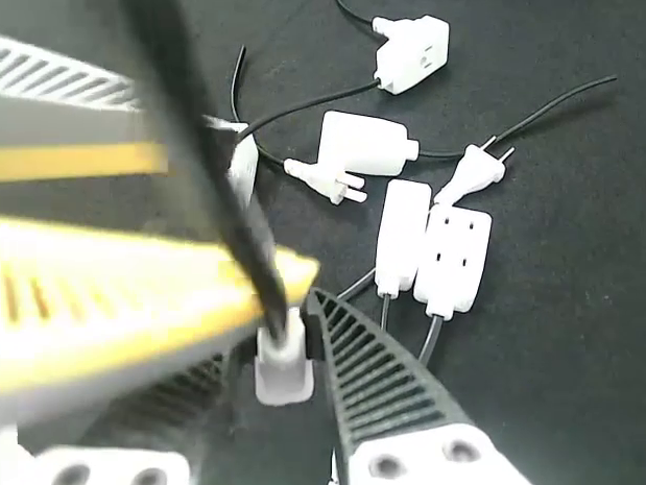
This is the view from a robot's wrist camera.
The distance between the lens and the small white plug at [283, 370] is 5 in.
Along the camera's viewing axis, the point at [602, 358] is 8 in out.
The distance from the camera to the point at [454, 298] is 9 in.
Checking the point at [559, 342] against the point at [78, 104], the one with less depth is the point at [78, 104].
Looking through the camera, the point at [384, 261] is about 9 in away.
